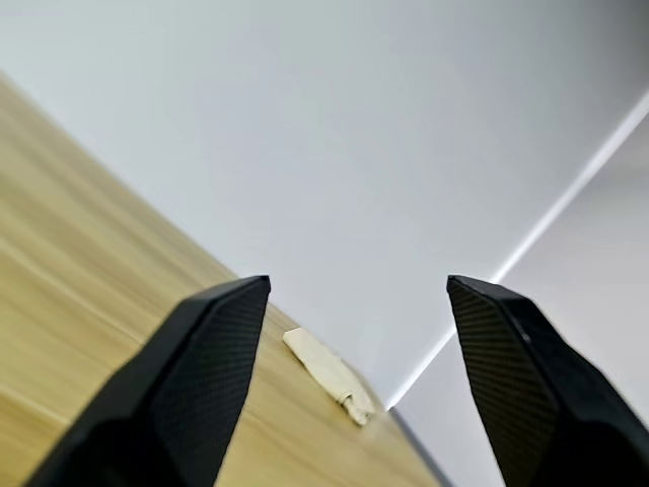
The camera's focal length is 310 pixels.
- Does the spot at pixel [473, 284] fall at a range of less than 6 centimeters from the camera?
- No
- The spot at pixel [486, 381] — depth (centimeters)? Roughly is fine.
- 8 centimeters
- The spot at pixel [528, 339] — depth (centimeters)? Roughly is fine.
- 6 centimeters
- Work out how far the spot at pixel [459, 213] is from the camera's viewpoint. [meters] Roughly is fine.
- 0.81 meters
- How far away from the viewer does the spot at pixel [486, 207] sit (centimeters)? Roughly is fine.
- 83 centimeters
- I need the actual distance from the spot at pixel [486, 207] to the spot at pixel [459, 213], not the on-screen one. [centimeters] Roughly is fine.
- 8 centimeters
